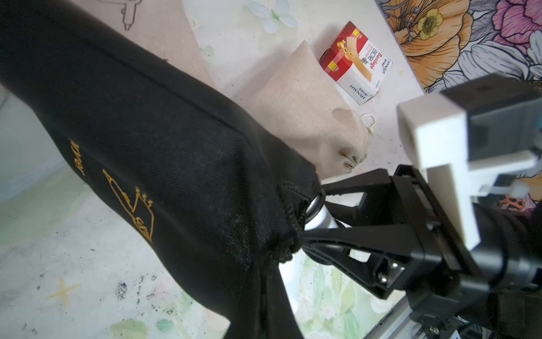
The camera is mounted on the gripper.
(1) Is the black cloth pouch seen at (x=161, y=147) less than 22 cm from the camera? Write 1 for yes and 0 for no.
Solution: 1
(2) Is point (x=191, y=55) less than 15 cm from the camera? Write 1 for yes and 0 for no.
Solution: 0
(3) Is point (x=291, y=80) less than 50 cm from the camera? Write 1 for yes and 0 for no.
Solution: 1
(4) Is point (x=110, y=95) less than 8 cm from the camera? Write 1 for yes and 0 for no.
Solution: 0
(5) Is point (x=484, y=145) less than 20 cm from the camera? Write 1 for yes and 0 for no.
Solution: 1
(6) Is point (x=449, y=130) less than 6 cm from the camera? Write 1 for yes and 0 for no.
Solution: 0
